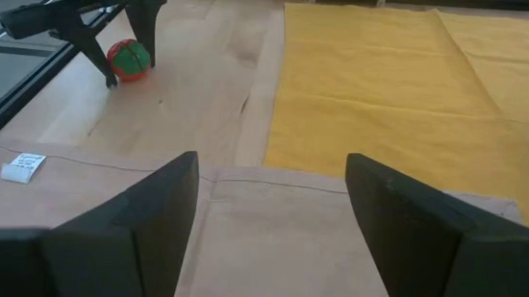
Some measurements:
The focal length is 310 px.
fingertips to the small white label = 9.8 inches
